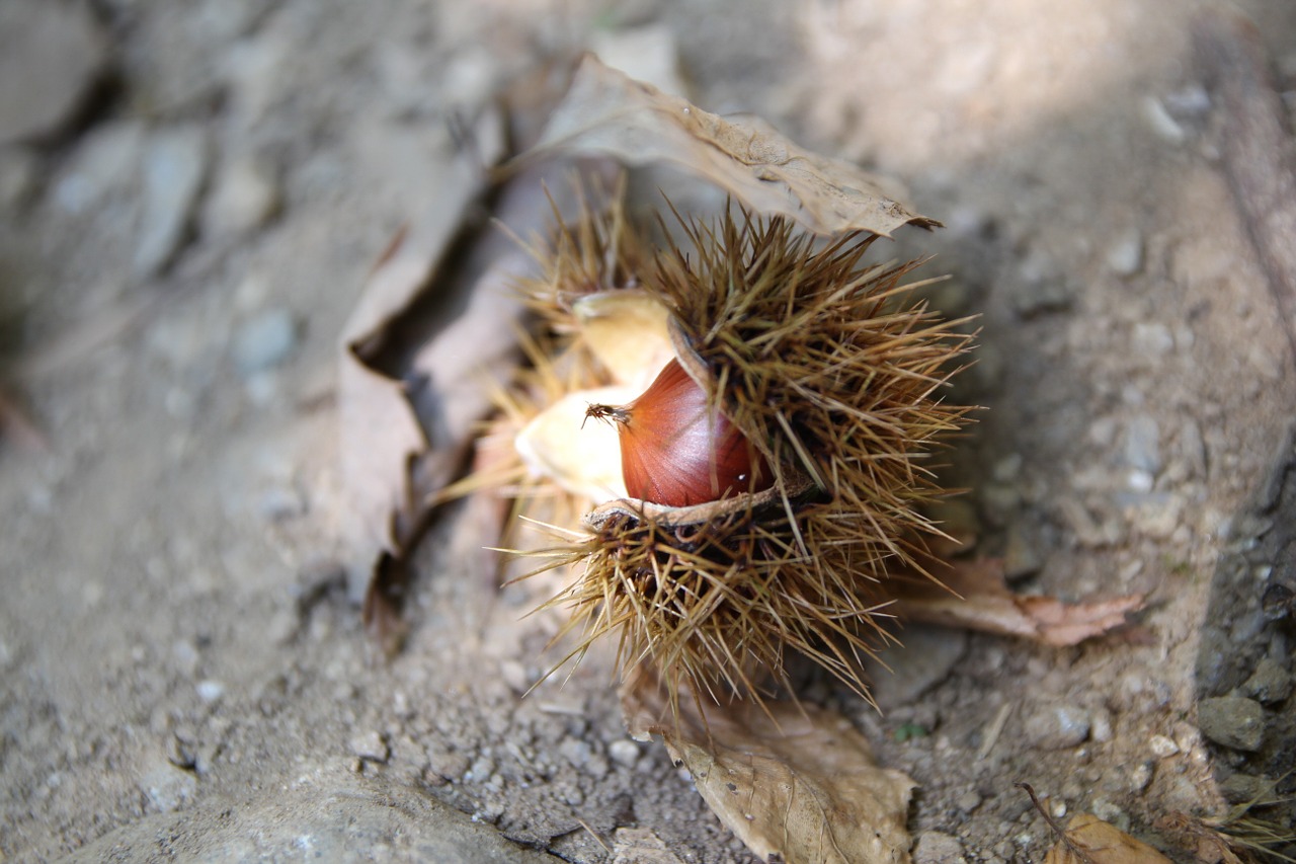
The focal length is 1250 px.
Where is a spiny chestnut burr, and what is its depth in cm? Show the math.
Position in the image: (761, 454)
Edges: (722, 696), (792, 225)
Size in pixels = sqrt((792 - 722)**2 + (696 - 225)**2) = 476 px
Real size ~ 6.1 cm
Distance = focal length * real size / size in pixels = 1250 * 6.1 / 476 = 16.0 cm
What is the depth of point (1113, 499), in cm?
18.5
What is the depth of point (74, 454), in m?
0.223
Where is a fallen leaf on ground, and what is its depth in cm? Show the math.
Position in the image: (380, 388)
Edges: (356, 559), (496, 139)
Size in pixels = sqrt((496 - 356)**2 + (559 - 139)**2) = 443 px
Real size ~ 7.2 cm
Distance = focal length * real size / size in pixels = 1250 * 7.2 / 443 = 20.3 cm
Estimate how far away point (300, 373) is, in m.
0.219
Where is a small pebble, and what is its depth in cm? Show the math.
Position in the image: (169, 193)
Edges: (149, 276), (185, 126)
Size in pixels = sqrt((185 - 149)**2 + (276 - 126)**2) = 154 px
Real size ~ 2.9 cm
Distance = focal length * real size / size in pixels = 1250 * 2.9 / 154 = 23.5 cm
